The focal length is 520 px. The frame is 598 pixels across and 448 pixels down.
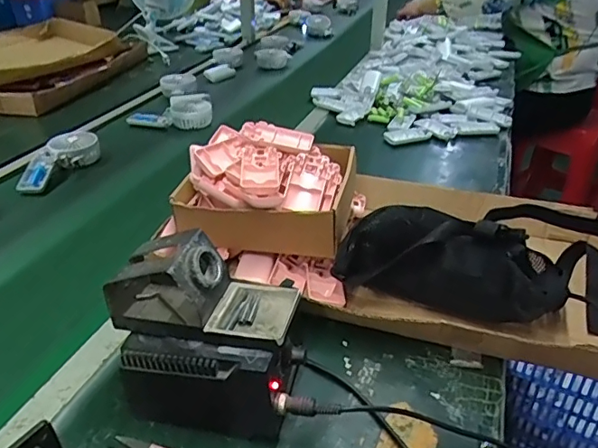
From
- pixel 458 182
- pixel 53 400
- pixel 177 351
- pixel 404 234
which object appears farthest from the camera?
pixel 458 182

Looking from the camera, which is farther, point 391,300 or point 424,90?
point 424,90

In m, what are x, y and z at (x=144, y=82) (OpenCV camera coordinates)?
(-0.463, -0.425, 1.558)

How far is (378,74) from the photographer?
1346 mm

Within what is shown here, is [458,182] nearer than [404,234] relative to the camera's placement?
No

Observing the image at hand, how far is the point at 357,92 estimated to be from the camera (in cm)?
129.5

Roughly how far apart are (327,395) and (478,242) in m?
0.24

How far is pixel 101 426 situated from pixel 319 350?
226 millimetres

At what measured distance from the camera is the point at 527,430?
1217 millimetres

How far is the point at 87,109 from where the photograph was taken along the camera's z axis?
1.36m

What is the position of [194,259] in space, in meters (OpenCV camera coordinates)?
(-0.089, 0.030, 0.443)

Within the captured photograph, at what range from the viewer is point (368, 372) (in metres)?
0.54

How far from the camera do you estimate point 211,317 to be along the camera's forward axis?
0.46m

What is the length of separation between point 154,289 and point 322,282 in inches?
8.67

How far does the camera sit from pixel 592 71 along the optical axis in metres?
1.61

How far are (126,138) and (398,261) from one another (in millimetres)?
753

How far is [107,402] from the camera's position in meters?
0.51

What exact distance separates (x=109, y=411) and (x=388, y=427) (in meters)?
0.27

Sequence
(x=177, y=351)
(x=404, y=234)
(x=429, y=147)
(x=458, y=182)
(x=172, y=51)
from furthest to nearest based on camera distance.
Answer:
(x=172, y=51), (x=429, y=147), (x=458, y=182), (x=404, y=234), (x=177, y=351)

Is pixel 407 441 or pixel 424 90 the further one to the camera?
pixel 424 90

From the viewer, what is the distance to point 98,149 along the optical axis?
1.02m

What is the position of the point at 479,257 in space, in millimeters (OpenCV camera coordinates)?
(204, 38, 588)

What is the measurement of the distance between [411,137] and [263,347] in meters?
0.76
